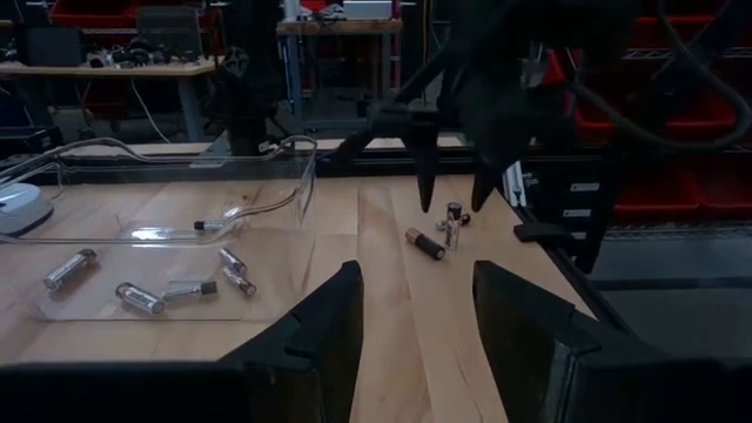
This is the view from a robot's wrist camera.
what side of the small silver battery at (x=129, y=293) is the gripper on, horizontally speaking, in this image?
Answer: right
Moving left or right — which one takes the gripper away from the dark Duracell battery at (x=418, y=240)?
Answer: left
